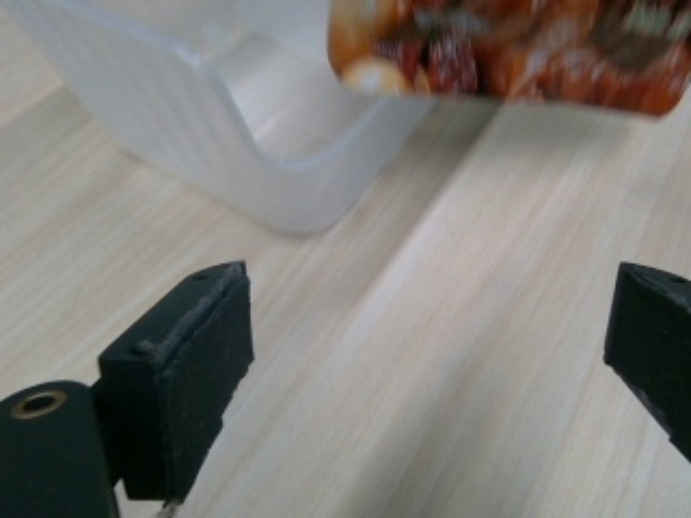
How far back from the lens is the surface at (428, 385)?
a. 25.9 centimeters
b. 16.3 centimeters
b.
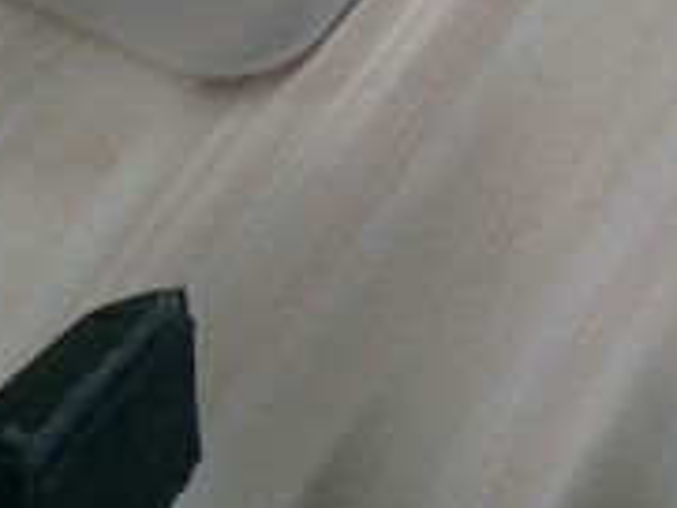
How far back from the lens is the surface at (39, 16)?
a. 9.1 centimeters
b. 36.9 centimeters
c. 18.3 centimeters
c.
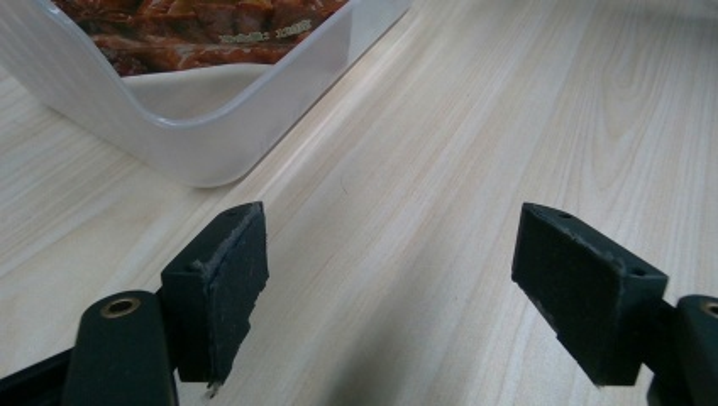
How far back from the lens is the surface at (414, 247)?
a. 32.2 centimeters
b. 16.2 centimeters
b.
